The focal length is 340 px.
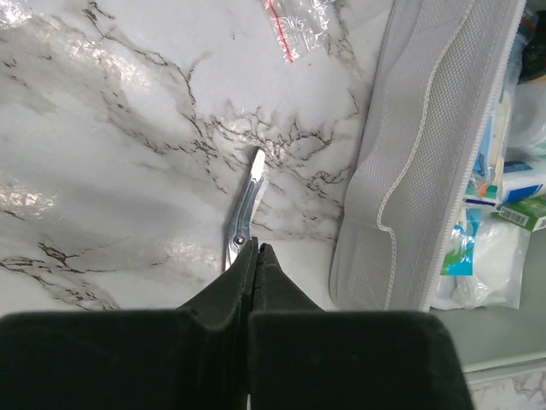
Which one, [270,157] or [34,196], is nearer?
[34,196]

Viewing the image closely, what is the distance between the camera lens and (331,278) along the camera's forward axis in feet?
0.78

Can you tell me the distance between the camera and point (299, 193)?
0.21 m

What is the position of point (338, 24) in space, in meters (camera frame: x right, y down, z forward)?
(0.038, -0.110, 0.198)

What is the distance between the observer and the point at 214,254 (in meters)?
0.20

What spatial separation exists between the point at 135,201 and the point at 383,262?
0.14m

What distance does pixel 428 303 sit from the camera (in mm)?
165

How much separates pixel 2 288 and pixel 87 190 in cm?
6.0

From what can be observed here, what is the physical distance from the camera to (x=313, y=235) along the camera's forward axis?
22.8 cm

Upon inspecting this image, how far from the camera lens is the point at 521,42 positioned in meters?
0.23

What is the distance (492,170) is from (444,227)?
0.344ft

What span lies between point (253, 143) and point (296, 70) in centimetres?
4.9

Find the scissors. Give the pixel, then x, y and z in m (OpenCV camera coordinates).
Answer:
(247, 196), at (-0.016, -0.007, 0.198)

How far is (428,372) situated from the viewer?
0.097 feet

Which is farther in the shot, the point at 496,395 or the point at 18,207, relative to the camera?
the point at 496,395

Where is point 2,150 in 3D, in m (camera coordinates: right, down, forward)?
(-0.120, -0.026, 0.145)

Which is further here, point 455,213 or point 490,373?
point 490,373

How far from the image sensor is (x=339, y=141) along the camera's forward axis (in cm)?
21.9
